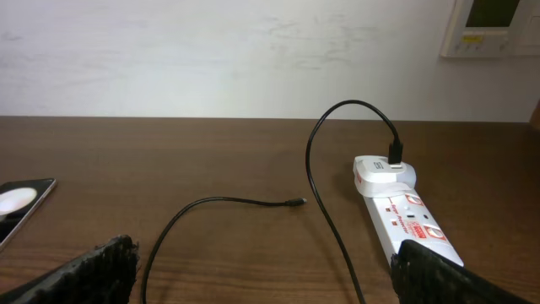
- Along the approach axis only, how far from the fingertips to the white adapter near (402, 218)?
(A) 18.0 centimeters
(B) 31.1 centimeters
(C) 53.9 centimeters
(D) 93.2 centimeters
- (A)
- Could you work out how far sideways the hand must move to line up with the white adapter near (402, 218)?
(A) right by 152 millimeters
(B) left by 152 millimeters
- (A)
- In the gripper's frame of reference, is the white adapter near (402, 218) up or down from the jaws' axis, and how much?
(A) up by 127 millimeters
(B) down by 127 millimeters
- (B)
